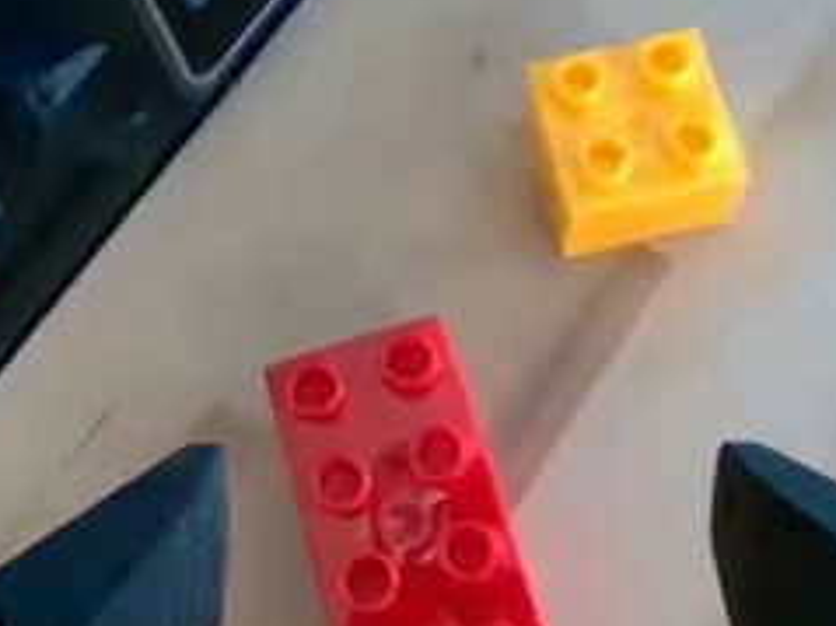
The real width of the yellow block @ (634, 145) is roughly 33 mm.
The z-distance from the camera to the red block @ (414, 533) is 178 mm.
In this image, the depth of the yellow block @ (634, 145) is roughly 199 mm.
